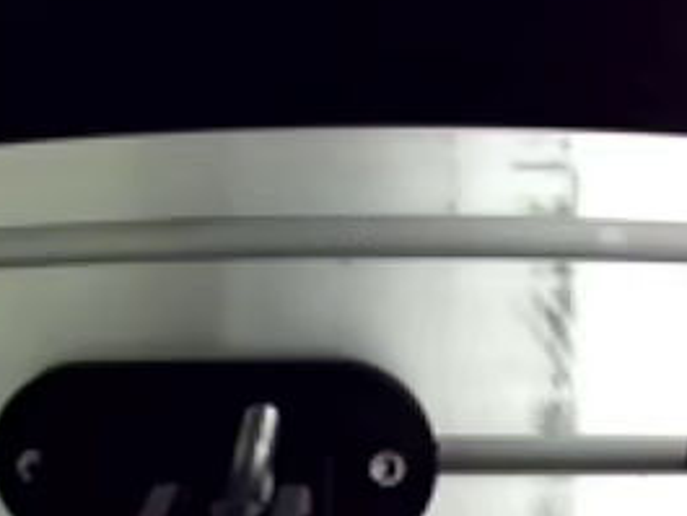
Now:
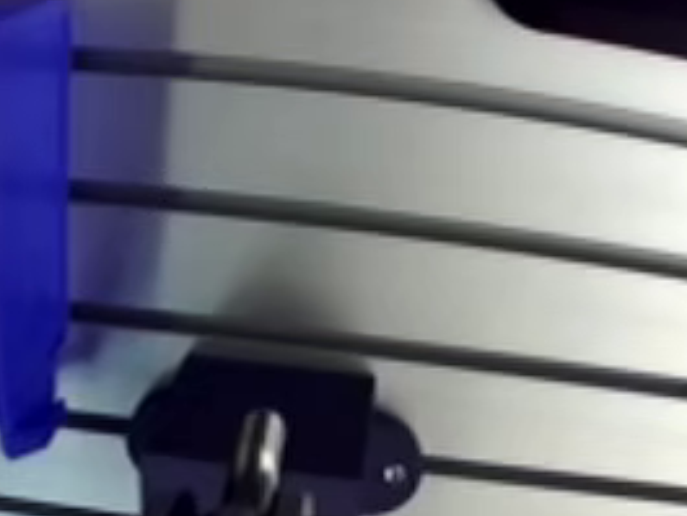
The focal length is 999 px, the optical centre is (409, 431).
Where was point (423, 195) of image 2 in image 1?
out of view
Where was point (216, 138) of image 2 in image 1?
out of view
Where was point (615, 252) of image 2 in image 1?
out of view
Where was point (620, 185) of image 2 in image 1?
out of view
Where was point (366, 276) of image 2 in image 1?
out of view
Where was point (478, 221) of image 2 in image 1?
out of view
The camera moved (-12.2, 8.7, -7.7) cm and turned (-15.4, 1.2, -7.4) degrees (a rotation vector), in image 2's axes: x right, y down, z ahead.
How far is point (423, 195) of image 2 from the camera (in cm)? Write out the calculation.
Match in image 1: out of view, so can't triangulate
Estimated depth ~ 34.1 cm
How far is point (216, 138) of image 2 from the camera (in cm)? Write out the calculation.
Match in image 1: out of view, so can't triangulate
Estimated depth ~ 33.2 cm
